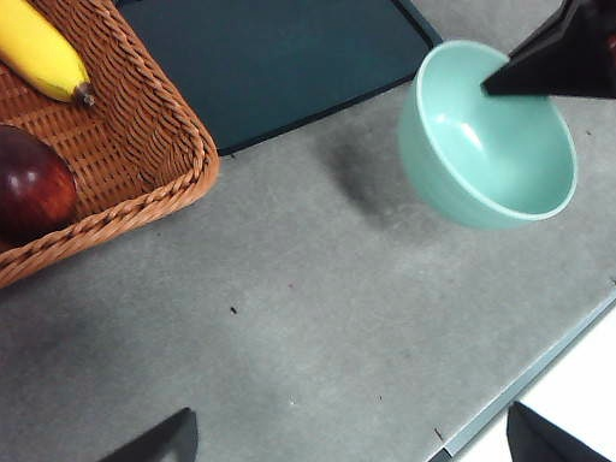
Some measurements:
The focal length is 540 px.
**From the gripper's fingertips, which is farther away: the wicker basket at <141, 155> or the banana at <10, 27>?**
banana

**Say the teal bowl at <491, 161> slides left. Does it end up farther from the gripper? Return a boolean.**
False

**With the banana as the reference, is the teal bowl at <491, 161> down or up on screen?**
down

